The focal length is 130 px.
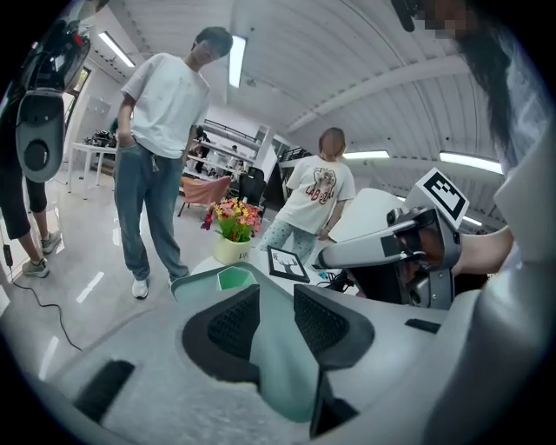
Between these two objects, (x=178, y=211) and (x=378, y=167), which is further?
(x=378, y=167)

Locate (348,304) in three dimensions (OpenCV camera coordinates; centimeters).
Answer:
(4.3, 5.0, 6.6)

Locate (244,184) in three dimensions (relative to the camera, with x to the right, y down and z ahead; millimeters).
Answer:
(-543, -601, 2040)

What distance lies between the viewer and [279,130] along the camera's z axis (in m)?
3.356

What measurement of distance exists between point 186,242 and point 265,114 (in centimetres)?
362.2

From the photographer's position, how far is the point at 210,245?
5.089 ft

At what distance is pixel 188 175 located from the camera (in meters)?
2.739

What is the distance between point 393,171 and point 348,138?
5.430 feet

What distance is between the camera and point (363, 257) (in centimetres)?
10.9

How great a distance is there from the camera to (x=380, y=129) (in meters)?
1.802

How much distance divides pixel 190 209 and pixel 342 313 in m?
2.873

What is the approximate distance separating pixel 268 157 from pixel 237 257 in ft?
15.040

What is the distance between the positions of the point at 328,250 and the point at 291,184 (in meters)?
0.921

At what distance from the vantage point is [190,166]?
2776mm

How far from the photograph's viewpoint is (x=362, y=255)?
4.34 inches

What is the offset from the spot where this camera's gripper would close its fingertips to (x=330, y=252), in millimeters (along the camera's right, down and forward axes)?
(46, -22, 17)

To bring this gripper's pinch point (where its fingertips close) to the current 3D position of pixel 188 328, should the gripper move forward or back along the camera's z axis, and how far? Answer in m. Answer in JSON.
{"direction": "back", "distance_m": 0.064}

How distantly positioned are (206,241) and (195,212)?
1012 mm

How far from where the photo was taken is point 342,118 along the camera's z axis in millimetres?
2080

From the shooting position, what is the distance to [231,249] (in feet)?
1.182

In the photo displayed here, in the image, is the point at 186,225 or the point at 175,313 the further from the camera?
the point at 186,225

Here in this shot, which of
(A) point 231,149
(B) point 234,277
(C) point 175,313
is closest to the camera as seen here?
(C) point 175,313

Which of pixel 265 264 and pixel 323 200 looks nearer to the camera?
pixel 265 264

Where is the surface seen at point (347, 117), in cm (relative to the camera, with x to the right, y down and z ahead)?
(136.9, -204.4, 198.5)

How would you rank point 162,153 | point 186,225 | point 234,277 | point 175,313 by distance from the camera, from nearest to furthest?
point 175,313, point 234,277, point 162,153, point 186,225

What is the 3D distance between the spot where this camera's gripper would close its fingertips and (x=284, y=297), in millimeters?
263

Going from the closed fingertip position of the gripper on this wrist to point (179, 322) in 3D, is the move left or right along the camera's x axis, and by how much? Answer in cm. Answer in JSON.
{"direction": "left", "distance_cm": 5.8}
